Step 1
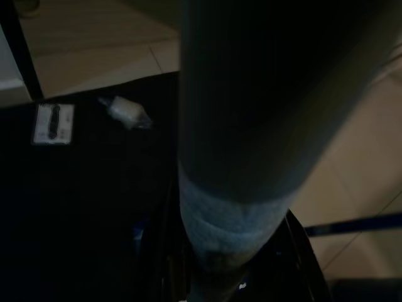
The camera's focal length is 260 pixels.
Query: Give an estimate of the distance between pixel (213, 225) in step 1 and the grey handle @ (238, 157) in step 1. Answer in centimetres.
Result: approx. 2.0 cm
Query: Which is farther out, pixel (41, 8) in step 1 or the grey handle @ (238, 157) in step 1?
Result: pixel (41, 8) in step 1
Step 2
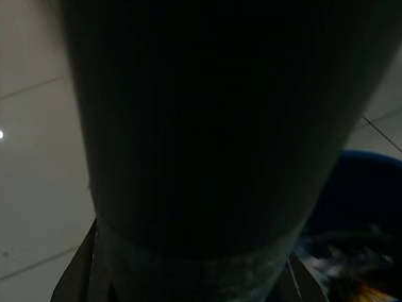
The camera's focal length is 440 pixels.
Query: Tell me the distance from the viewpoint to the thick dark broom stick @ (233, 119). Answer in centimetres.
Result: approx. 4.7 cm
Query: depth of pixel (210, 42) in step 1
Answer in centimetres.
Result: approx. 4.1 cm
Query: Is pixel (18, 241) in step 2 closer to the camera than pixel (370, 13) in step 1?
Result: no
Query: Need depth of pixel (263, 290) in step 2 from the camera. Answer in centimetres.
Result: approx. 6.3 cm
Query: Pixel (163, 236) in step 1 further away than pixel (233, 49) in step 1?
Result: yes
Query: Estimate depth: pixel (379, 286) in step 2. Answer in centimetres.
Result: approx. 67.2 cm
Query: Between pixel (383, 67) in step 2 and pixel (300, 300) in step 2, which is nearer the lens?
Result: pixel (383, 67) in step 2
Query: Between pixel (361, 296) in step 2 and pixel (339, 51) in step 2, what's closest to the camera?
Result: pixel (339, 51) in step 2
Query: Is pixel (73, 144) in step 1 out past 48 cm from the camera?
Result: yes
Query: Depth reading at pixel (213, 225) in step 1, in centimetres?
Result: approx. 6.0 cm
